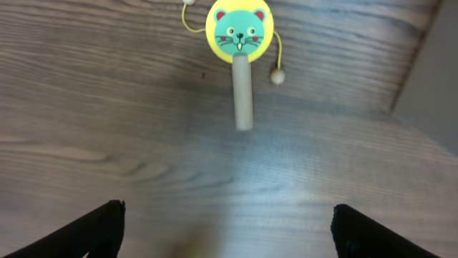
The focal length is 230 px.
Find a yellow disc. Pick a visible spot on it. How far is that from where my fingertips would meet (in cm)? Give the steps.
Where the fingertips would meet: pixel (227, 212), depth ≈ 9.5 cm
Yellow disc: pixel (239, 25), depth ≈ 16.8 cm
Ahead = object depth − fingertip depth = 16.8 − 9.5 = 7.3 cm
Right of the fingertips ≈ 0.8 cm
Down from the fingertips ≈ -10.9 cm
Straight-line distance = √(ahead² + right² + down²) = √(7.3² + 0.8² + (-10.9)²) = 13.1 cm
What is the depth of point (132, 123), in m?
0.226
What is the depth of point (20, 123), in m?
0.246
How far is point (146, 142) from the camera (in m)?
0.232
